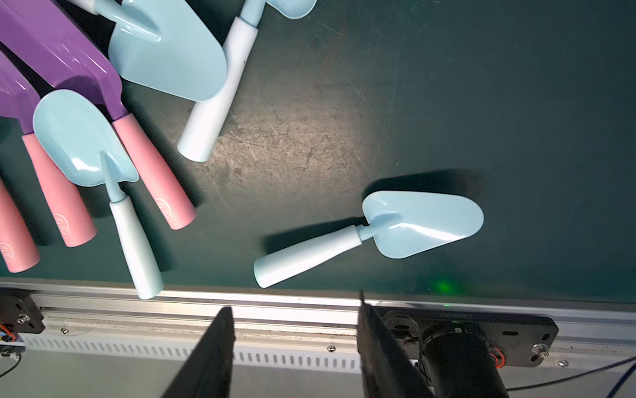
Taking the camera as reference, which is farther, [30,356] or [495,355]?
[30,356]

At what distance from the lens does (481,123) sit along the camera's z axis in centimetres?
22.9

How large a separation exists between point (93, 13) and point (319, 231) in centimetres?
24.5

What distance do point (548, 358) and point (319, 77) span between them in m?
0.393

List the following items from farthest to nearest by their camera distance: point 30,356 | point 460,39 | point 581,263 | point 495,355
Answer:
1. point 30,356
2. point 495,355
3. point 581,263
4. point 460,39

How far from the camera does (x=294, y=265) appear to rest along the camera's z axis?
0.276 meters

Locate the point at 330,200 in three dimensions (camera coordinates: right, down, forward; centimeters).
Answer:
(1.0, 0.0, 26.9)

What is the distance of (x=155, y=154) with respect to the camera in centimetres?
23.0

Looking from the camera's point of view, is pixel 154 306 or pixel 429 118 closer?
pixel 429 118

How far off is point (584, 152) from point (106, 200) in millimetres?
415

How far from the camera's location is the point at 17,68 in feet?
0.621

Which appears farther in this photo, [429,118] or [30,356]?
[30,356]

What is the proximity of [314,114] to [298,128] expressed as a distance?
17 mm

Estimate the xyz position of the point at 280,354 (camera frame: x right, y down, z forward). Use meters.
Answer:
(-0.050, 0.180, 0.390)

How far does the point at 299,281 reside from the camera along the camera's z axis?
1.065ft

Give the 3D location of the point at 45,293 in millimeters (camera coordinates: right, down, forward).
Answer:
(-342, 110, 350)

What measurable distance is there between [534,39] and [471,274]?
20.3cm

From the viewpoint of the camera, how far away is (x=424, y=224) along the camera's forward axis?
0.263 metres

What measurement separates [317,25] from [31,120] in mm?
243

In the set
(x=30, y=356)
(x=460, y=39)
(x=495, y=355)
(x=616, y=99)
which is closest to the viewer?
(x=460, y=39)

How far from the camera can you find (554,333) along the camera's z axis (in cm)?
34.4

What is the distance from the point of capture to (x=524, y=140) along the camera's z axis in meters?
0.237

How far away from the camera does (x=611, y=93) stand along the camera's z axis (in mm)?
218
